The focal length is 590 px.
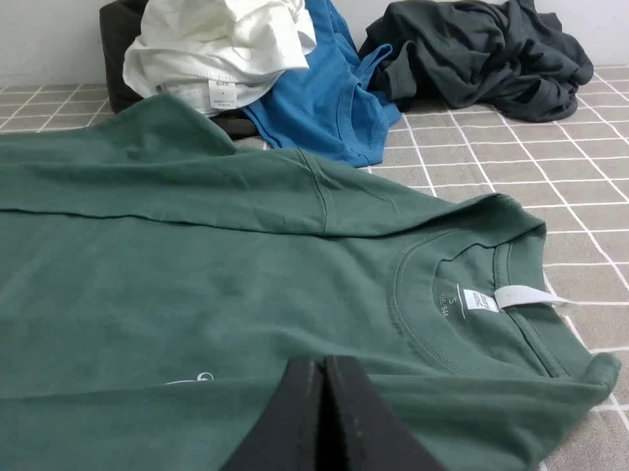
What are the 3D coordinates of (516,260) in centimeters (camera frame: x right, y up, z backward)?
(13.6, -1.7, -40.2)

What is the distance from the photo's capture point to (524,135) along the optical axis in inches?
22.73

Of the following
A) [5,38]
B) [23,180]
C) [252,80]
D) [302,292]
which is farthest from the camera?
[5,38]

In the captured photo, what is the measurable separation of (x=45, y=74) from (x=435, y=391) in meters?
0.665

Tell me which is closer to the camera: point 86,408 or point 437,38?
point 86,408

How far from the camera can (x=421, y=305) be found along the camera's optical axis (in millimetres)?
367

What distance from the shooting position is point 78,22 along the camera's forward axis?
717 mm

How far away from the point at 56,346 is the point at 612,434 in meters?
0.301

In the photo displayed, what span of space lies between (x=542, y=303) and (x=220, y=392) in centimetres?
19.9

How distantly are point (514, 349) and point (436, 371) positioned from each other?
49 mm

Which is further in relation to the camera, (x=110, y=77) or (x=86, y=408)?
(x=110, y=77)

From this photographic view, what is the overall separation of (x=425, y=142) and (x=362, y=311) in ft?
0.840

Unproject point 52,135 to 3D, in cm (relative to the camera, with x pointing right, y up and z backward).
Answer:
(-25.2, 9.6, -57.1)

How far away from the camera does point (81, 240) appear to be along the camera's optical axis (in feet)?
1.449

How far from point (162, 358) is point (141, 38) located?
39.2 cm

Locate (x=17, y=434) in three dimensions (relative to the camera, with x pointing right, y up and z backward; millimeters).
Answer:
(-148, -99, -293)

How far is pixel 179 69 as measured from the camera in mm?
564

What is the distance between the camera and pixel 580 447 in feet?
0.919

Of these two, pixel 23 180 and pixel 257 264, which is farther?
pixel 23 180

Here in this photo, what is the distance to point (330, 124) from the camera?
56.6 cm

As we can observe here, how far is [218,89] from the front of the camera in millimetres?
564

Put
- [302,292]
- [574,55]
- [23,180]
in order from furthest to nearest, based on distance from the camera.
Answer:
[574,55], [23,180], [302,292]

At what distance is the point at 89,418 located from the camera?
300 millimetres
